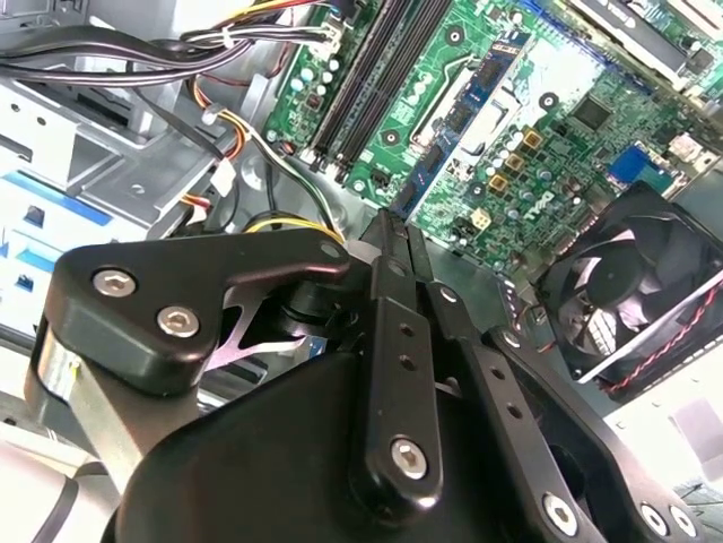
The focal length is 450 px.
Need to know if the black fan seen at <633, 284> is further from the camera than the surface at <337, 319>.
yes
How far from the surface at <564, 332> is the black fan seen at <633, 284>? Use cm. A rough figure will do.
about 5 centimetres
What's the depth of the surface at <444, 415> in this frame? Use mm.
about 88 millimetres
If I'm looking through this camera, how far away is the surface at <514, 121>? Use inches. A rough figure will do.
about 12 inches
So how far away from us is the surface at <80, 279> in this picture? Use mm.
about 74 millimetres
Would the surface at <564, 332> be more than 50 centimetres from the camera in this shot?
no
